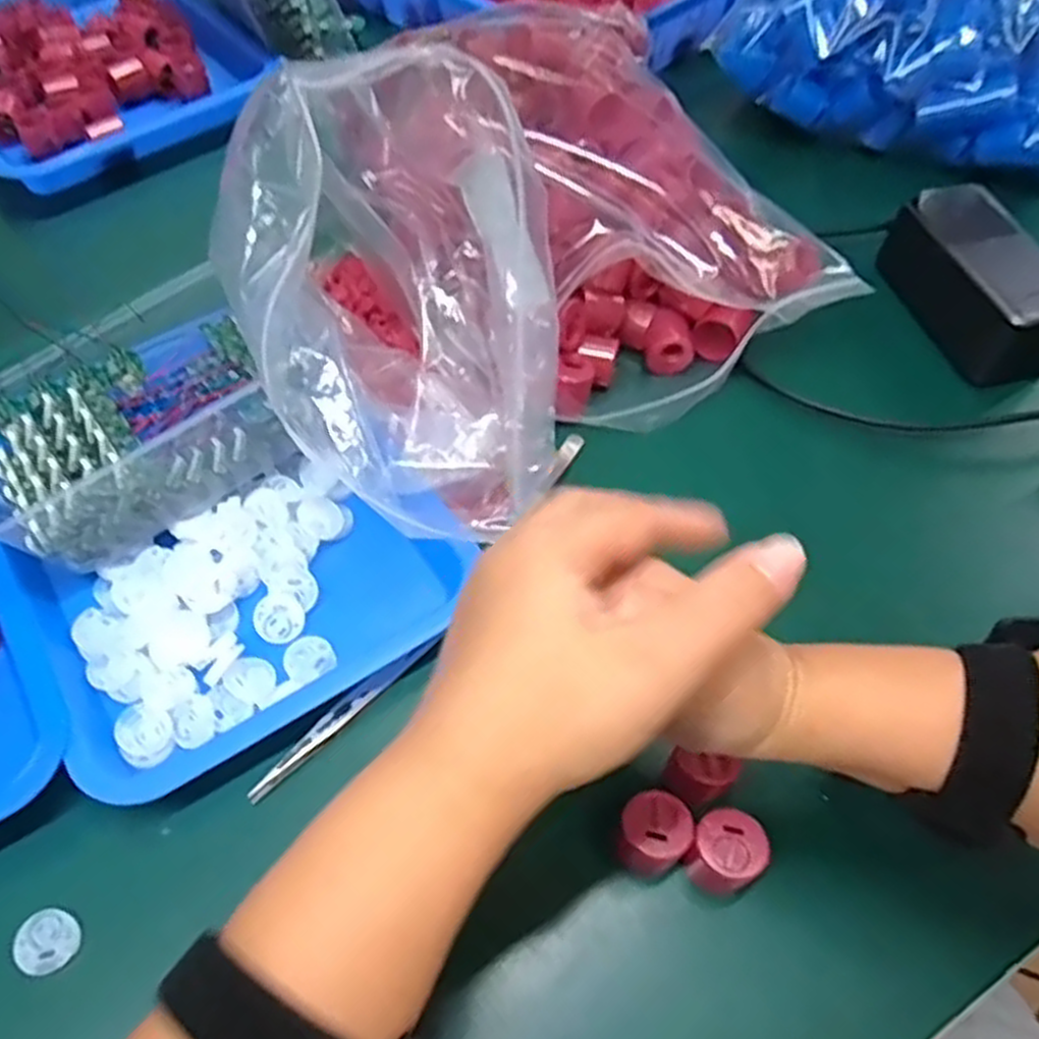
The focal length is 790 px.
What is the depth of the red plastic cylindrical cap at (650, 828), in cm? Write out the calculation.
Edge pixels: (655, 788), (655, 878)
Actual size ~ 3.9 cm
Size in pixels = 878 - 788 = 90 px
Distance = focal length * actual size / size in pixels = 790 * 3.9 / 90 = 34.2 cm
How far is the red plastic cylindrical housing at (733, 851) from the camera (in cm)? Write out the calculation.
Edge pixels: (728, 806), (728, 896)
Actual size ~ 3.9 cm
Size in pixels = 896 - 806 = 90 px
Distance = focal length * actual size / size in pixels = 790 * 3.9 / 90 = 34.2 cm
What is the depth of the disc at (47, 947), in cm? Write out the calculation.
Edge pixels: (11, 943), (82, 942)
Actual size ~ 3.1 cm
Size in pixels = sqrt((82 - 11)**2 + (943 - 942)**2) = 71 px
Distance = focal length * actual size / size in pixels = 790 * 3.1 / 71 = 34.5 cm
